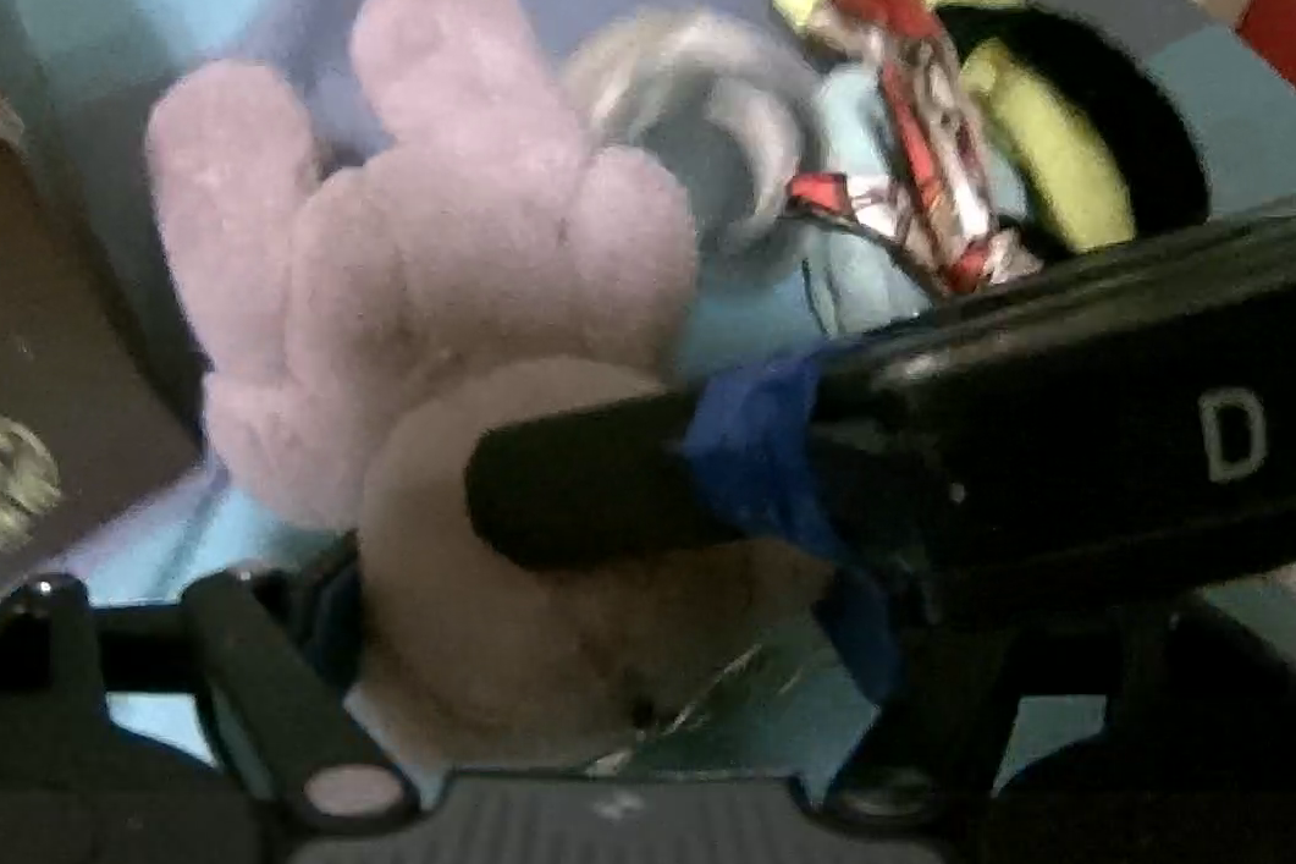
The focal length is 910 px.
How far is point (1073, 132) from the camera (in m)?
0.234
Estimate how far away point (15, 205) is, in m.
0.111
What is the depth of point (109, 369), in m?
0.146
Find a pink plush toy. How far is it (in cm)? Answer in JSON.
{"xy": [498, 267], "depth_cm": 15.4}
